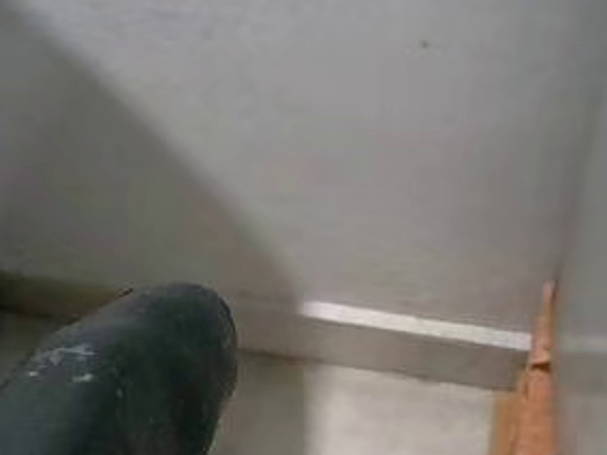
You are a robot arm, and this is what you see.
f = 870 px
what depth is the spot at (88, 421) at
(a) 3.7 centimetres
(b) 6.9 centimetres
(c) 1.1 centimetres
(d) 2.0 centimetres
b
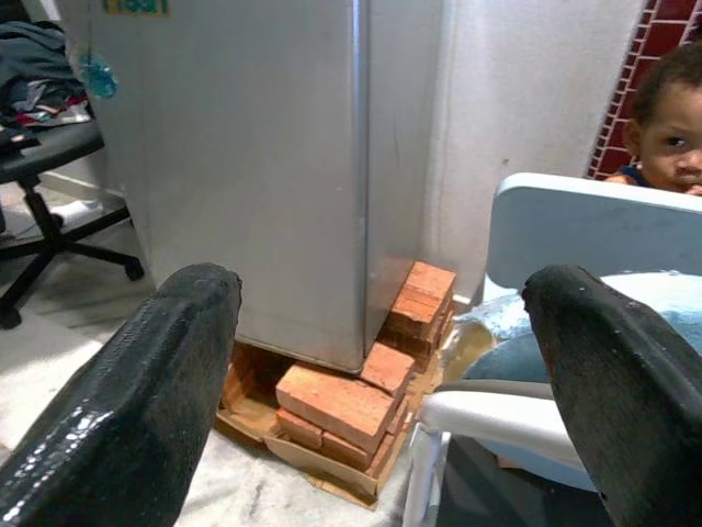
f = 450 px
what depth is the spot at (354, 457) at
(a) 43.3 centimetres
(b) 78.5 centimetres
b
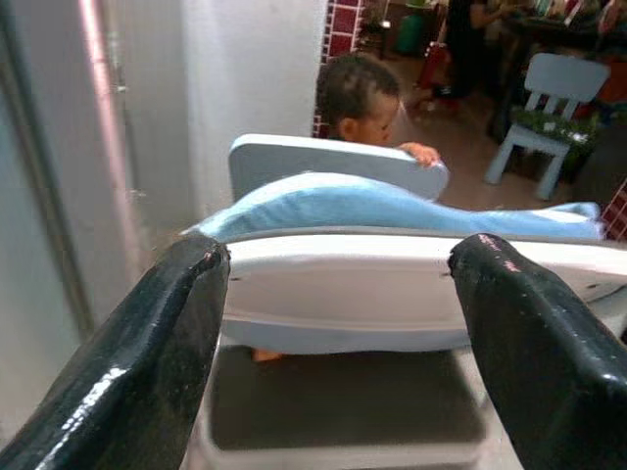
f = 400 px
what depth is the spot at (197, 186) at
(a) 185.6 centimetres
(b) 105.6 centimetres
b
